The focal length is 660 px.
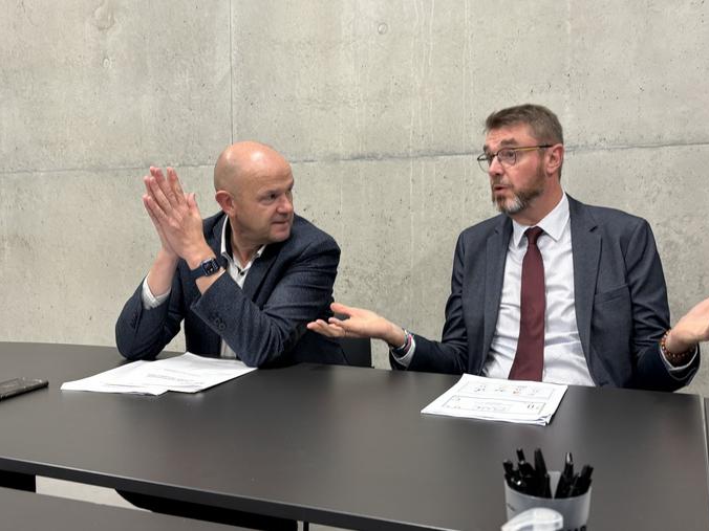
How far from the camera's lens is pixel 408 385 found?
4.98 ft

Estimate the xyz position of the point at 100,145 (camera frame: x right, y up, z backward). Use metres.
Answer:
(-1.42, 0.68, -3.67)

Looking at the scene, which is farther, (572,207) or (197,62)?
(197,62)

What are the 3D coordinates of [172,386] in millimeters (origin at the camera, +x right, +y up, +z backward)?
(-421, -282, -1518)

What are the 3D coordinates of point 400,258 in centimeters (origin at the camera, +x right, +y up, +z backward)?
(21, 3, -307)

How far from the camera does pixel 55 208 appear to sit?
12.5ft

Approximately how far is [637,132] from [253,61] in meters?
1.83

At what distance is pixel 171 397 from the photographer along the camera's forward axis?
4.75 ft

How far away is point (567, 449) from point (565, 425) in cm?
13

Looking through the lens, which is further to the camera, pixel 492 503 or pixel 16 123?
pixel 16 123

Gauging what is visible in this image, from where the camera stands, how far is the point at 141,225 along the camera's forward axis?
142 inches

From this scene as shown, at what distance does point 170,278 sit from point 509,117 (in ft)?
4.10

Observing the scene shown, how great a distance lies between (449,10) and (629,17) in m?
0.74

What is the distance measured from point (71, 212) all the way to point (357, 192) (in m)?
1.76

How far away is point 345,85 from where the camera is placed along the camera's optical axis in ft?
10.2

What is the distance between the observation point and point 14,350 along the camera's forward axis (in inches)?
80.0

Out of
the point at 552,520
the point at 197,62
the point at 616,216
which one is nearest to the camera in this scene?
the point at 552,520

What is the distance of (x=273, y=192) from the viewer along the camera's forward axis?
2.07 m

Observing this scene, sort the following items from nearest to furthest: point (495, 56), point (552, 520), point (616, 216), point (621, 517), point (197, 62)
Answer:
point (552, 520) → point (621, 517) → point (616, 216) → point (495, 56) → point (197, 62)

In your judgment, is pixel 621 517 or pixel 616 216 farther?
pixel 616 216

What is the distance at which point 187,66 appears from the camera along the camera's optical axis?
3.42 metres

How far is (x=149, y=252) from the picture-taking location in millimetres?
3596

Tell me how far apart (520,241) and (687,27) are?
3.89ft
